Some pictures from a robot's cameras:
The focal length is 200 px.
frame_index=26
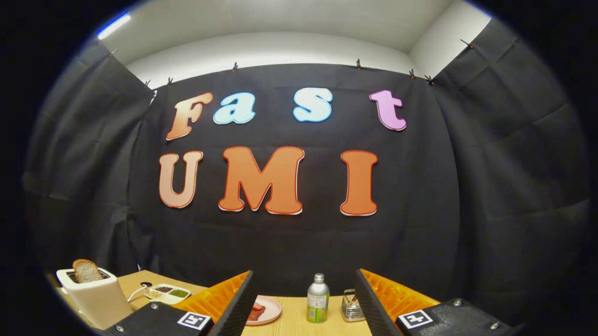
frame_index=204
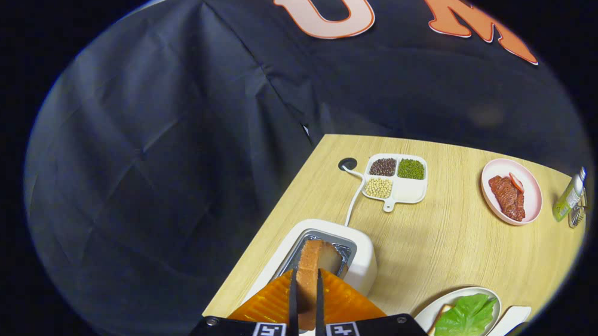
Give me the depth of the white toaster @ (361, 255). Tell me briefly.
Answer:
About 0.197 meters from the camera.
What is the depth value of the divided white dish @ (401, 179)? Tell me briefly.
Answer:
I'd say 0.432 meters.
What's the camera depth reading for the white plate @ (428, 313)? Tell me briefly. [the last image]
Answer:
The camera is 0.180 meters from the white plate @ (428, 313).
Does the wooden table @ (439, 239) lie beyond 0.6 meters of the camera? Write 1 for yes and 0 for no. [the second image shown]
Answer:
0
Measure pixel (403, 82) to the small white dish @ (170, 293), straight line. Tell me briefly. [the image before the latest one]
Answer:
1.883 meters or so.
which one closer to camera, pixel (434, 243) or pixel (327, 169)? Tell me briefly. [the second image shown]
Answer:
It looks like pixel (434, 243) is nearer.
